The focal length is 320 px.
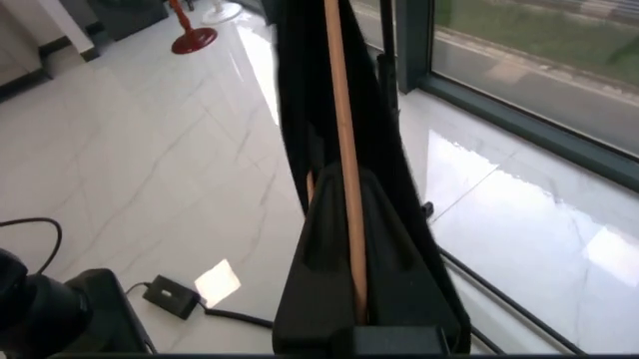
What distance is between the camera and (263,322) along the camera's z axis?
42.89 inches

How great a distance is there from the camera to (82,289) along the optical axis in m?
0.44
